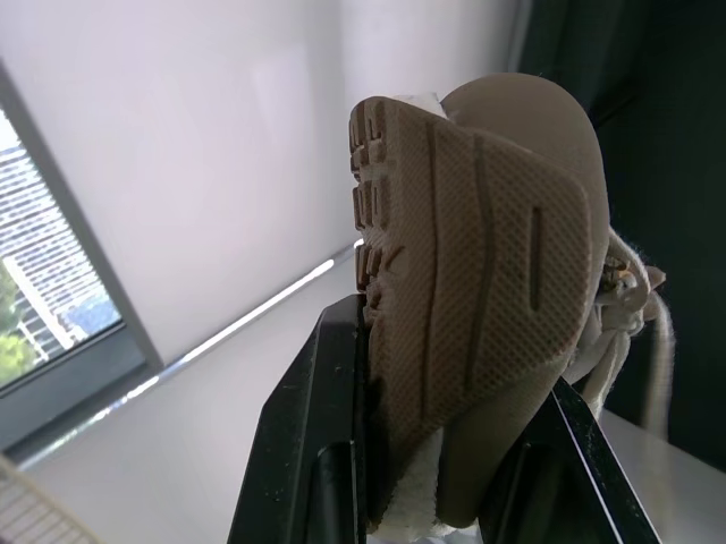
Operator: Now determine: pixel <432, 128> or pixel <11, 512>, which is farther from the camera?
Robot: pixel <11, 512>
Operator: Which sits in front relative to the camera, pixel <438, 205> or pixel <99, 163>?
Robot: pixel <438, 205>
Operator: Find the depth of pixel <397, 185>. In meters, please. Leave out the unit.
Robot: 0.067
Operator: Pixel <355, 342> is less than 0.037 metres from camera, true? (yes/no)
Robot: no
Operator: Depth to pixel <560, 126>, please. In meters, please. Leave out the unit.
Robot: 0.068
